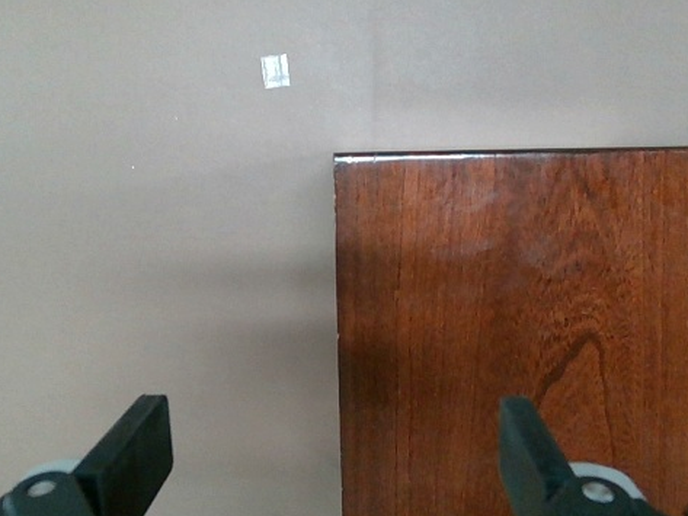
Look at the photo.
Input: Estimate the camera's range to the spot at (410,144). Use cm.
Output: 53.3
Input: Estimate how far from the lens the spot at (371,385) is. Use cm.
Output: 35.8
Input: Judging from the image, how far is the spot at (293,404) from the spot at (48,390) (cm)?
Output: 25.5
Input: Can you tell how far the spot at (357,320) is from the camera (cm)?
Output: 34.9
Input: Tell me if the spot at (48,390) is beyond 140 cm from the camera. (yes/no)
Output: no
Input: What's the depth to the spot at (293,404) (cm)?
Output: 58.5
Input: How far back from the lens is the spot at (310,470) (cm)?
Output: 60.0
